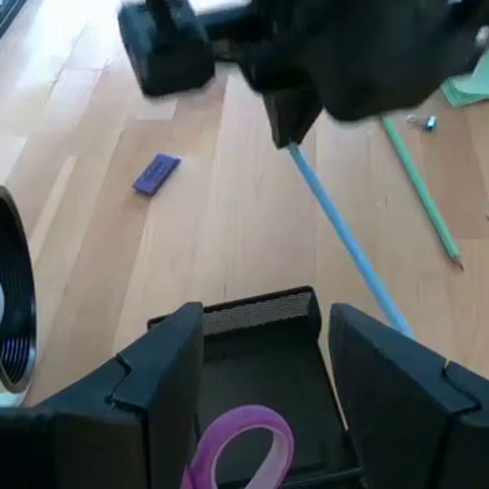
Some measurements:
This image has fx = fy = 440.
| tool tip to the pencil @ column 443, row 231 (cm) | 28.3 |
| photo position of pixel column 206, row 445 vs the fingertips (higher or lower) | lower |
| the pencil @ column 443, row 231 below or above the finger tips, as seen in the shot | above |
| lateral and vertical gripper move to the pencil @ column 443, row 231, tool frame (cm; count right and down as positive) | 15.9, 4.8 |
